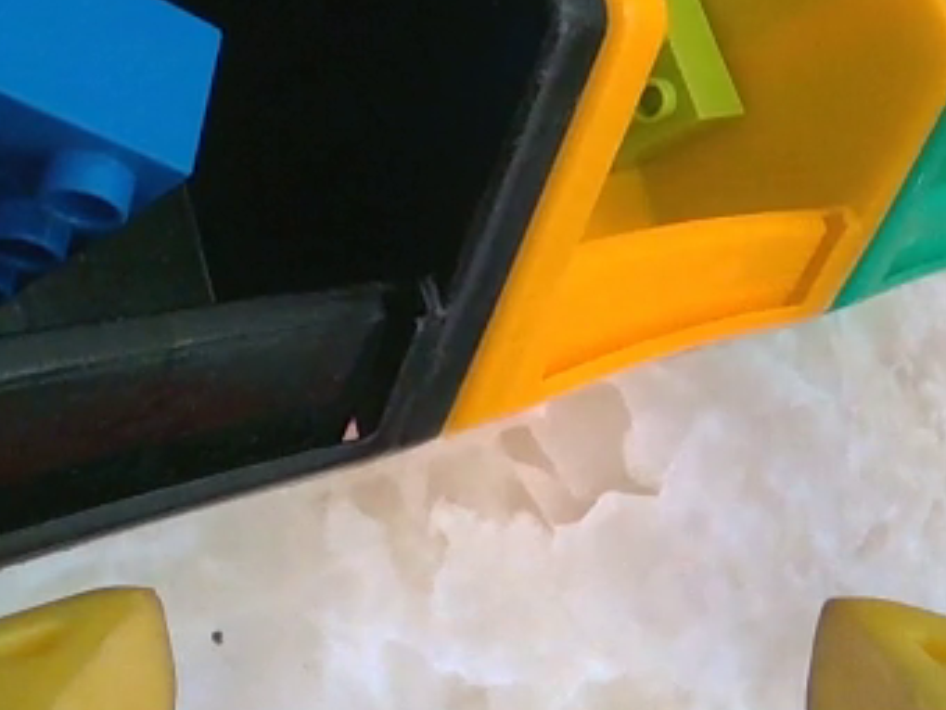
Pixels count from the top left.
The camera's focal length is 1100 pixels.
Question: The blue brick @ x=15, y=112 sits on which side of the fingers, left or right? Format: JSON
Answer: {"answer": "left"}

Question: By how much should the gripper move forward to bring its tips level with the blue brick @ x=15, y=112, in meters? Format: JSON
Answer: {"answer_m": 0.034}

